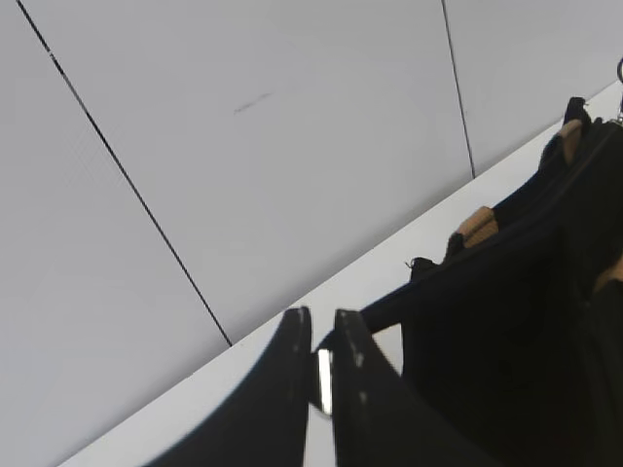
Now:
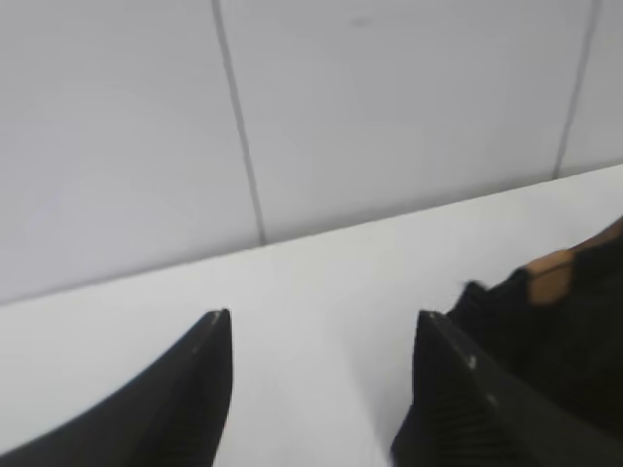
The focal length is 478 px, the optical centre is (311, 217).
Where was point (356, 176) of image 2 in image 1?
[292, 243]
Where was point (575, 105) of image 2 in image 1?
[462, 112]
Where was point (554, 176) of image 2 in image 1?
[474, 175]
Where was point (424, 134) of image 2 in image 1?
[339, 184]
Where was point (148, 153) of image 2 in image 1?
[83, 295]
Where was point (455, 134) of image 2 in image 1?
[366, 174]
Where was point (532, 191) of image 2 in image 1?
[459, 197]
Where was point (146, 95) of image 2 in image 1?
[62, 244]
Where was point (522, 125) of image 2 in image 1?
[423, 145]
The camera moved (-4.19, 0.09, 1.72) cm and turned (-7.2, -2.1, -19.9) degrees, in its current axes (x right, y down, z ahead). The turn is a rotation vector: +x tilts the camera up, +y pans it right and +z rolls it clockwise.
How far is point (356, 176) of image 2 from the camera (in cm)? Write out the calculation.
Match in image 1: (292, 243)
Lens distortion: small
With the camera's turn undone = (292, 243) rotated by (7.2, 2.1, 19.9) degrees = (312, 179)
Parallax in x = 312 - 356 = -44 px
Pixels from centre = 312 - 311 = 1 px
Depth = (focal length * move right - pixels from centre * move ahead) / parallax = (478 * (-4.19) - 1 * 1.72) / (-44) = (-2002.82 - 1.72) / (-44) = -2004.54 / (-44) = 45.6 cm
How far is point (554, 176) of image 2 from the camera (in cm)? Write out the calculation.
Match in image 1: (474, 175)
Lens distortion: small
With the camera's turn undone = (474, 175) rotated by (7.2, 2.1, 19.9) degrees = (511, 177)
Parallax in x = 511 - 554 = -43 px
Pixels from centre = 511 - 311 = 200 px
Depth = (focal length * move right - pixels from centre * move ahead) / parallax = (478 * (-4.19) - 200 * 1.72) / (-43) = (-2002.82 - 344) / (-43) = -2346.82 / (-43) = 54.6 cm
